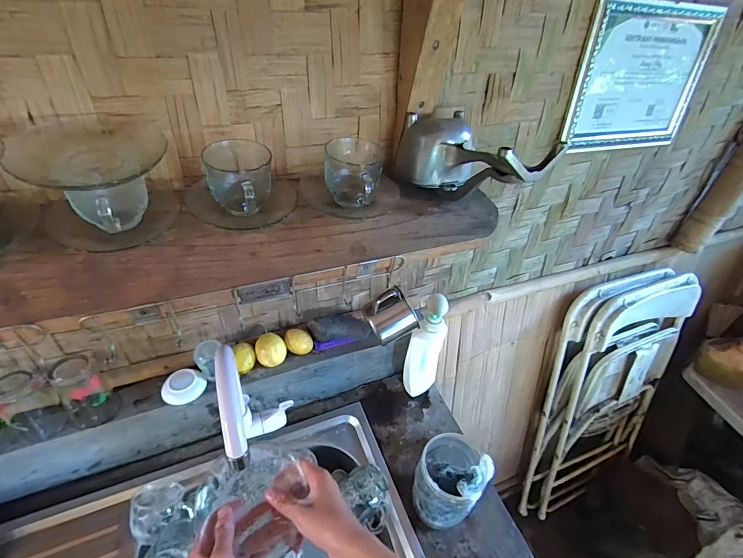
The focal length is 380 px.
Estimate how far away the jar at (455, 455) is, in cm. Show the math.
Edges: (445, 433), (445, 529)
Physical size ≈ 15.7 cm
Size in the image = 529 − 433 = 96 px
Depth = focal length × physical size / size in the image = 380 × 15.7 / 96 = 62.1 cm
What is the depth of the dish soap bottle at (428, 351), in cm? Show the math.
Edges: (439, 293), (412, 397)
Physical size ≈ 21.2 cm
Size in the image = √((439 − 412)² + (397 − 293)²) = 107 px
Depth = focal length × physical size / size in the image = 380 × 21.2 / 107 = 75.3 cm
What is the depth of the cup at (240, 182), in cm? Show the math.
Edges: (237, 139), (237, 216)
Physical size ≈ 9.6 cm
Size in the image = 216 − 139 = 77 px
Depth = focal length × physical size / size in the image = 380 × 9.6 / 77 = 47.4 cm
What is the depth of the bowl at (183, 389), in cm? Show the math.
Edges: (161, 386), (206, 386)
Physical size ≈ 7.7 cm
Size in the image = 206 − 161 = 45 px
Depth = focal length × physical size / size in the image = 380 × 7.7 / 45 = 65.0 cm
